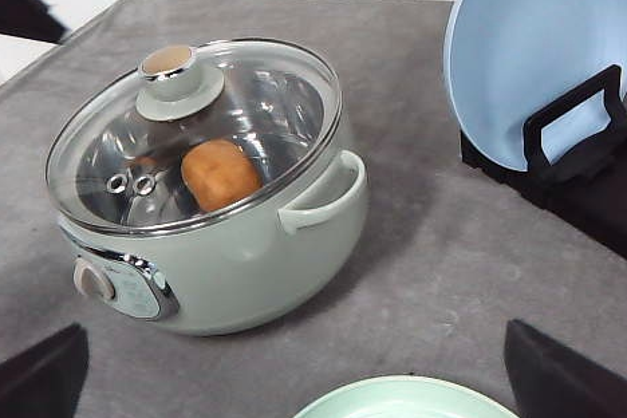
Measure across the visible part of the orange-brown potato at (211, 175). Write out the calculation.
True span ~ 5.4 cm
Edge pixels: (189, 188), (246, 157)
Span in the image = sqrt((246 - 189)**2 + (188 - 157)**2) = 65 px
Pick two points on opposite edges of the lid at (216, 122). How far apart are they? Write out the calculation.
True span ~ 23.8 cm
Edge pixels: (51, 195), (332, 72)
Span in the image = sqrt((332 - 51)**2 + (195 - 72)**2) = 307 px
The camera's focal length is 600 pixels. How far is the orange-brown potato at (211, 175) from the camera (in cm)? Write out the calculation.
Distance from the camera = focal length * true span / span in the image = 600 * 5.4 / 65 = 49.8 cm
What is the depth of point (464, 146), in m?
0.565
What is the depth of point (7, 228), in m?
0.666
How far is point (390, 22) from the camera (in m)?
0.805
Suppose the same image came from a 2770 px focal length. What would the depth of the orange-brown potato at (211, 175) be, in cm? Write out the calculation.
Distance from the camera = focal length * true span / span in the image = 2770 * 5.4 / 65 = 230.1 cm
